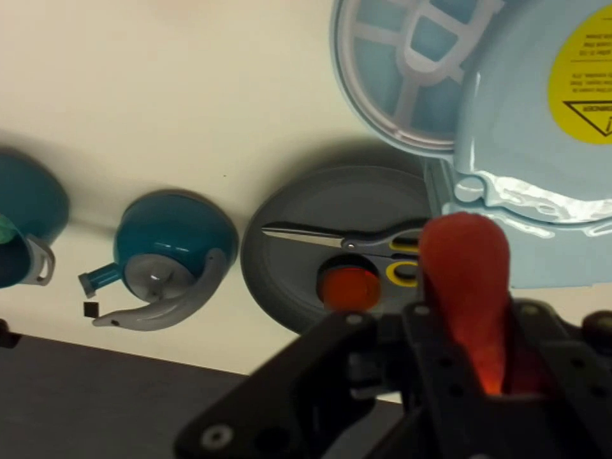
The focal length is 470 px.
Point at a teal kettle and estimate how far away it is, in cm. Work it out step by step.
Location: (173, 223)
Edges: (119, 327), (205, 199)
Size in pixels = sqrt((205 - 119)^2 + (327 - 199)^2) = 154 px
Real size ≈ 14.8 cm
Depth = focal length * real size / size in pixels = 470 * 14.8 / 154 = 45.2 cm
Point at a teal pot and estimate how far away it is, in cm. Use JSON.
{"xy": [23, 184], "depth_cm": 45.0}
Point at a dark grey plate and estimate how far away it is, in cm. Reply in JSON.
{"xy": [284, 210], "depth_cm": 48.5}
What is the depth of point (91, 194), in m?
0.490
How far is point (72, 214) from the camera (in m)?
0.507
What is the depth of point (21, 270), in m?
0.467
